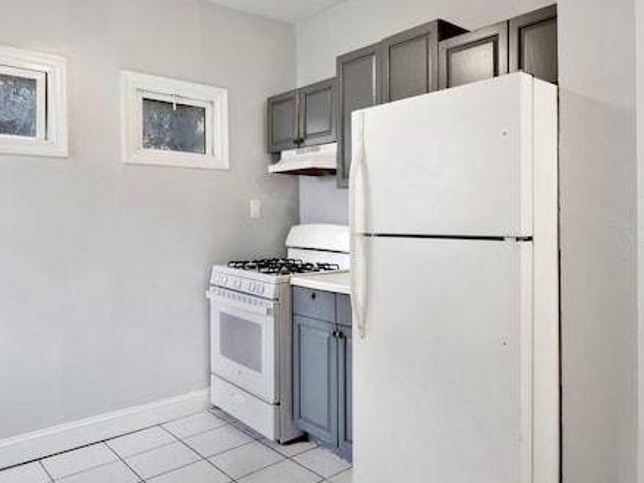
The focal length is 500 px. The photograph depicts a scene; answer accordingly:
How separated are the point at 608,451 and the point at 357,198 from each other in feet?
4.03

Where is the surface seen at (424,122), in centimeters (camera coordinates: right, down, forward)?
(37, -43, 174)

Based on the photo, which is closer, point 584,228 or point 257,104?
point 584,228

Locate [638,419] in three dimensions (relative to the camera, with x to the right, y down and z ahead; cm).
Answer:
(93, 52, 138)

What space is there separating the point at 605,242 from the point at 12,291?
9.33 ft

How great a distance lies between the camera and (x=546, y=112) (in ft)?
5.06

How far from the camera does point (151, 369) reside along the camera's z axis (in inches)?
129

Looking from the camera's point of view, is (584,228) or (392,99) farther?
(392,99)

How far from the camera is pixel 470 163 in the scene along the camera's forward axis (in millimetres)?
1587

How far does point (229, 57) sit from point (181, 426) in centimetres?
242

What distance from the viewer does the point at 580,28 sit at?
59.0 inches

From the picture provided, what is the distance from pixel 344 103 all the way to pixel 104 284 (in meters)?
1.75

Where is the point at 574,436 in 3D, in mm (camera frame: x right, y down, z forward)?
(828, 640, 1570)

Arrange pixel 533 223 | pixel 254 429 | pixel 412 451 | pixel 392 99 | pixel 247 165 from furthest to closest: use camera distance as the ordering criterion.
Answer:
pixel 247 165
pixel 254 429
pixel 392 99
pixel 412 451
pixel 533 223

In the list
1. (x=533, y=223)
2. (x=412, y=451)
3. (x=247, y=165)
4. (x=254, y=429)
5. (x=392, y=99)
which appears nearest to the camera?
(x=533, y=223)

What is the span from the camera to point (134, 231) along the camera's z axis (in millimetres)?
3172

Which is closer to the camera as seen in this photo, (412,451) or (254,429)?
(412,451)

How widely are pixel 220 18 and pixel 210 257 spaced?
1.63m

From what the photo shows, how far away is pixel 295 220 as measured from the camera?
382 centimetres

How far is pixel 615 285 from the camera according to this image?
56.1 inches

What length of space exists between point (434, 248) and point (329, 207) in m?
1.83

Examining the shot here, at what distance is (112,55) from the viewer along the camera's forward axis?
10.0 feet

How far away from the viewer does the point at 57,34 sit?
289 cm
